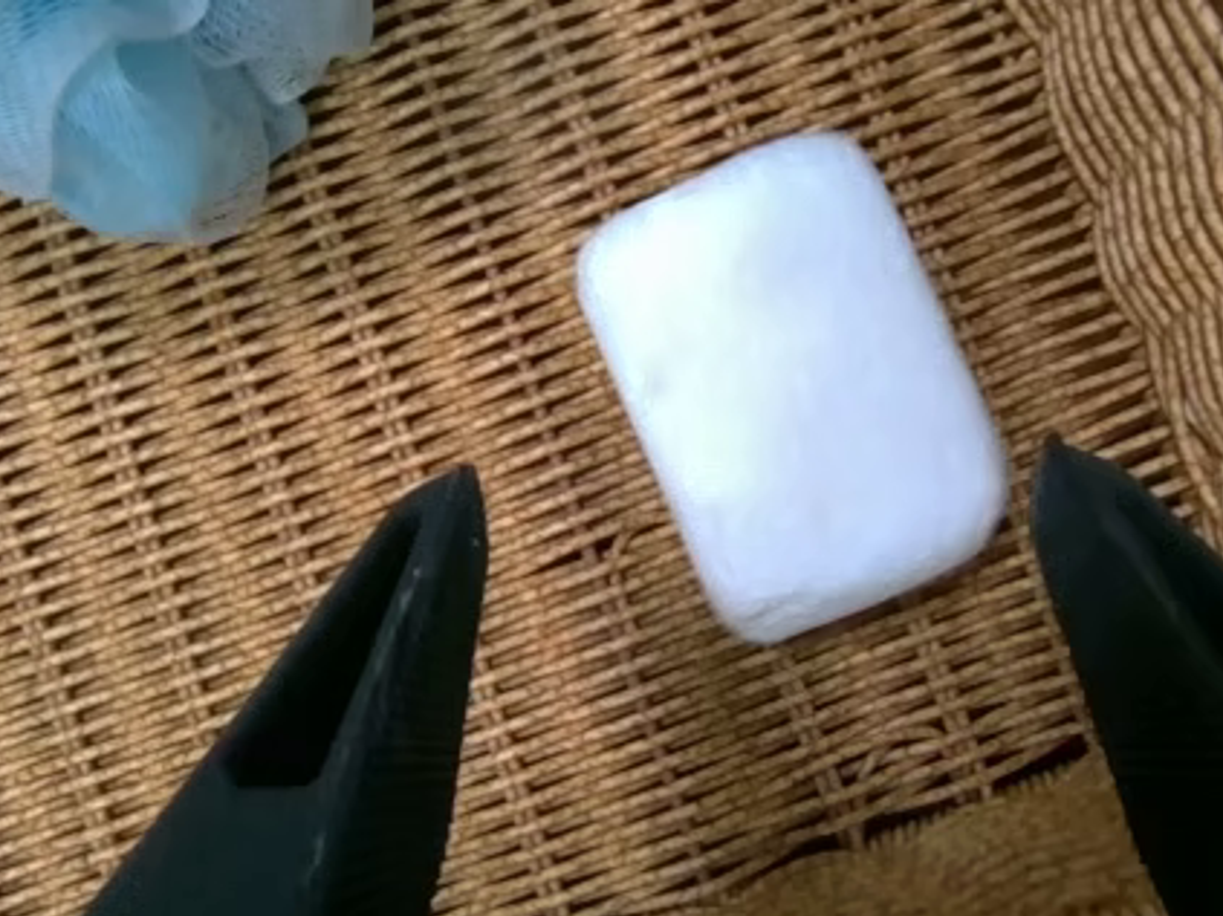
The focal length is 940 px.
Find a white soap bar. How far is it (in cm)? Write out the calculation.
Location: (787, 377)
Opposite edges: (701, 174), (890, 599)
Span in the image = √((890 - 701)² + (599 - 174)²) = 465 px
Real span ≈ 8.0 cm
Distance = focal length × real span / span in the image = 940 × 8.0 / 465 = 16.2 cm
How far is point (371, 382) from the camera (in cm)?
19.6
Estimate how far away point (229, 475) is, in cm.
19.7
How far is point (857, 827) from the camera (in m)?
0.192
